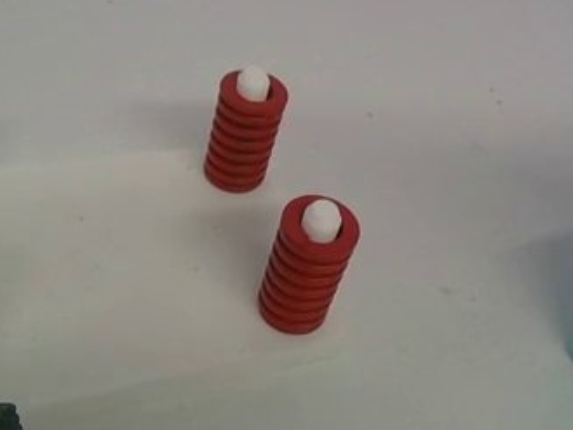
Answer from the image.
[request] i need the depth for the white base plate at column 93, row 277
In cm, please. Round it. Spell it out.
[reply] Twenty-eight centimetres
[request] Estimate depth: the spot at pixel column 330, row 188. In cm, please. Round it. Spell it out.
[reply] Thirty-six centimetres
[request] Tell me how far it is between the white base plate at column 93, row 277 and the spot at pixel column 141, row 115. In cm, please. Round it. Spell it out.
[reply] Twelve centimetres
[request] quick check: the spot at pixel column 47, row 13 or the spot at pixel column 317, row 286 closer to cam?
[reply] The spot at pixel column 317, row 286
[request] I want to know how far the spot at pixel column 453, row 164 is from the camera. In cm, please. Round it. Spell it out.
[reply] Thirty-nine centimetres
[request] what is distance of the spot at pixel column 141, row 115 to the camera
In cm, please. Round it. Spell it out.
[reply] Thirty-seven centimetres
